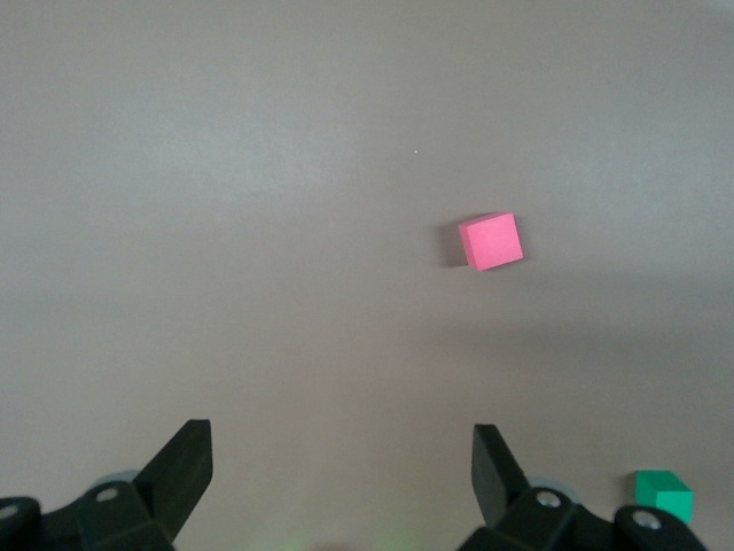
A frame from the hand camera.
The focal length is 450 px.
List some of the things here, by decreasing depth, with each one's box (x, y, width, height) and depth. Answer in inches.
1. green cube: [635, 471, 59, 52]; 24.3 in
2. pink cube: [459, 212, 64, 59]; 21.7 in

